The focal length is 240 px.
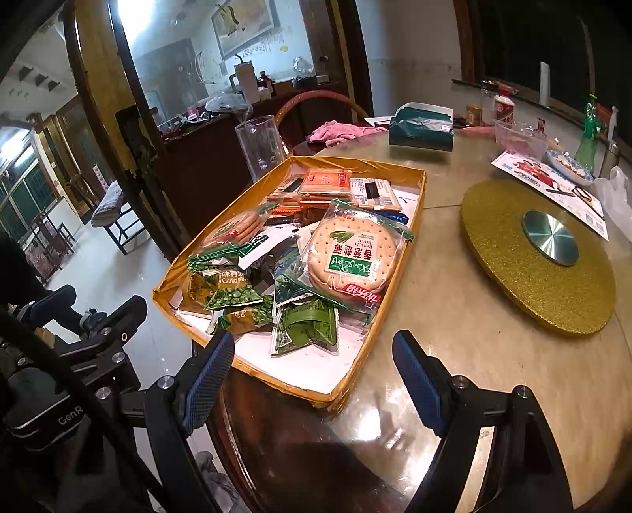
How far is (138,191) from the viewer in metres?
0.917

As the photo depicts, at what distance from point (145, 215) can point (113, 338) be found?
1232 millimetres

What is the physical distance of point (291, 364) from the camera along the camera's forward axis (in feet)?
0.627

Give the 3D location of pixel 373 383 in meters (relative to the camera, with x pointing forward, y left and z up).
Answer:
(0.199, -0.055, -0.106)

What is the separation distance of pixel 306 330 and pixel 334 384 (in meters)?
0.049

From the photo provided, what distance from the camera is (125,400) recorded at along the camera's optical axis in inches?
2.38

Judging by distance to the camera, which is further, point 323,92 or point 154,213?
point 323,92

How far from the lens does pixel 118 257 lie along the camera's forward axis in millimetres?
1843

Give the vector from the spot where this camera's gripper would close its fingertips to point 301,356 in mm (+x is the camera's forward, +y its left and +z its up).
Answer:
(66, 11, -38)

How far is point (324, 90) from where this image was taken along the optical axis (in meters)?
1.186

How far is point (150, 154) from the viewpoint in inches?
34.64

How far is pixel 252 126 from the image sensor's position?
1.243 ft

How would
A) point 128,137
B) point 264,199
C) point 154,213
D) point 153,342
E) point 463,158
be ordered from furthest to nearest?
point 153,342
point 154,213
point 128,137
point 463,158
point 264,199

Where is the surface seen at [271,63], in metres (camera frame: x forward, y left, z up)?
(1.039, 0.244, 1.191)

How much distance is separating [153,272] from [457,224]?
193.3 centimetres

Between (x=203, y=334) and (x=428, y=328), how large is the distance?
22.3cm

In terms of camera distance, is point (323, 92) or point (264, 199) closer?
point (264, 199)

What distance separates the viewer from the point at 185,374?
7.6 cm

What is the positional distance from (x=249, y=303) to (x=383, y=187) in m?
0.220

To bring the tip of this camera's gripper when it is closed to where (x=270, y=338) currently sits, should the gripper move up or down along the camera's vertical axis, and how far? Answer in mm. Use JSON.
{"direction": "down", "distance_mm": 28}

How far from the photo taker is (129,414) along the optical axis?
55mm

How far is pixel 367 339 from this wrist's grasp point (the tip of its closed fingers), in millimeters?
45

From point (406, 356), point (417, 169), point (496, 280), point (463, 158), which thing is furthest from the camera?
point (463, 158)

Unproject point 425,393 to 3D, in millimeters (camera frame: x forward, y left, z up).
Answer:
(74, -41, -47)

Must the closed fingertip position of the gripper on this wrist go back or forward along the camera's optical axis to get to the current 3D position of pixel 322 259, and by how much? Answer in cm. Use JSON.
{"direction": "forward", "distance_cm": 6.5}

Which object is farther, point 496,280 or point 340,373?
point 496,280

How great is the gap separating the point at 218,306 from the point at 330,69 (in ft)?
5.631
